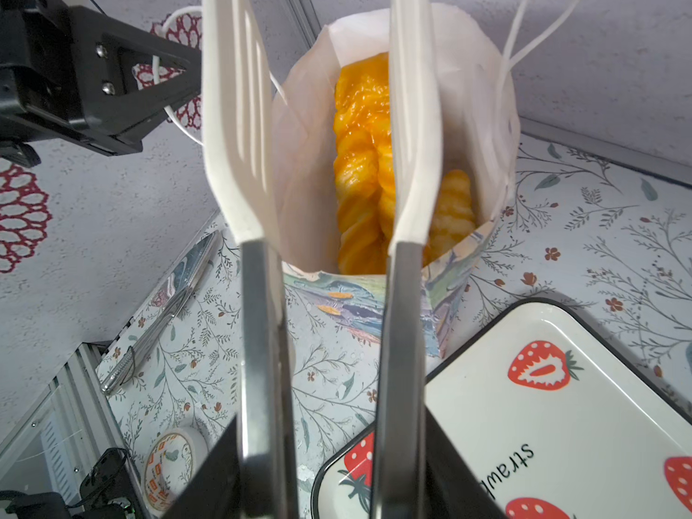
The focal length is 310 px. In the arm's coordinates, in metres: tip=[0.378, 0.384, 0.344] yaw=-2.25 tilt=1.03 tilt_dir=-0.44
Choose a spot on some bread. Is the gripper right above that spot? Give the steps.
Bread: at (362, 153)
Where the gripper would land: (335, 412)
Offset right in the image ≈ -0.017 m (measured parallel to the ground, though from here the point appears right of the landing spot)
Offset up in the image ≈ 0.198 m
Image right, in the arm's axes = (cos(yaw), sin(yaw)) = (cos(-2.25), sin(-2.25)) = (-0.628, -0.778)
Image up, in the arm's axes = (-sin(yaw), cos(yaw)) = (0.778, -0.628)
Move = offset right · image right + offset up · image up = -0.017 · (-0.628, -0.778) + 0.198 · (0.778, -0.628) = (0.165, -0.111) m
New position = tip + move = (0.378, 0.384) + (0.165, -0.111) = (0.543, 0.273) m
Length of the move = √(0.165² + (-0.111)²) = 0.199 m
Lined up (within 0.02 m)? 0.199 ≥ 0.02, so no
